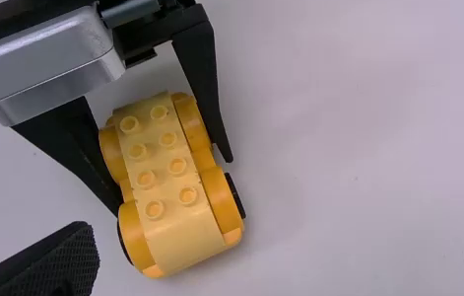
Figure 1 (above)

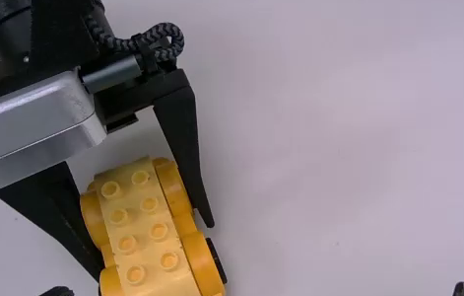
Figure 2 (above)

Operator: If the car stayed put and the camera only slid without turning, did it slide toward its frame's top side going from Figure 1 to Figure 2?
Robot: Yes.
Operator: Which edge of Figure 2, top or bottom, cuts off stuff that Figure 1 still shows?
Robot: Bottom.
